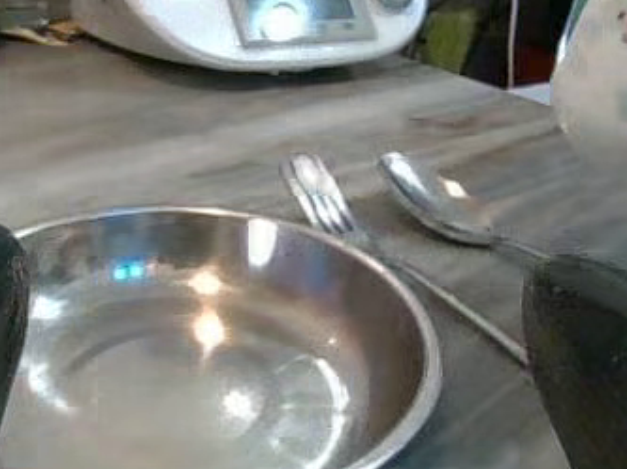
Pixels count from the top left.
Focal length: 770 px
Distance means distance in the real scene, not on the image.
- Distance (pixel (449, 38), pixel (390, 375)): 0.764 m
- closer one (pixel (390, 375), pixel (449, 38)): pixel (390, 375)
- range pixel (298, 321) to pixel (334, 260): 0.025 m
